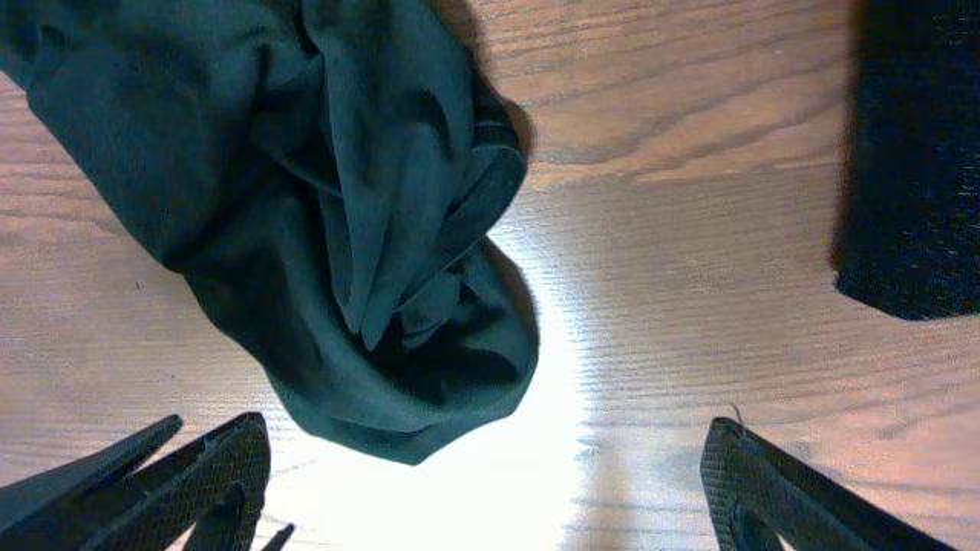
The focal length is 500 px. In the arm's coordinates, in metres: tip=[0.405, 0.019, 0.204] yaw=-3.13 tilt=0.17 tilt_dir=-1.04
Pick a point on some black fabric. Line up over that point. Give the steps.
Black fabric: pixel (284, 130)
Going straight down, the gripper lands at: (517, 233)
Error right in the image: about -0.123 m
Error up in the image: about 0.059 m
Image right, in the arm's axes = (cos(yaw), sin(yaw)) = (cos(-3.13), sin(-3.13)) = (-1.000, -0.012)
Image up, in the arm's axes = (-sin(yaw), cos(yaw)) = (0.012, -1.000)
Move = error right * image right + error up * image up = -0.123 * (-1.000, -0.012) + 0.059 * (0.012, -1.000) = (0.124, -0.058) m
Target = tip + move = (0.405, 0.019) + (0.124, -0.058) = (0.529, -0.039) m
Length of the move = sqrt(0.124^2 + (-0.058)^2) = 0.137 m
Lined up already (within 0.02 m)? 0.137 >= 0.02, so no
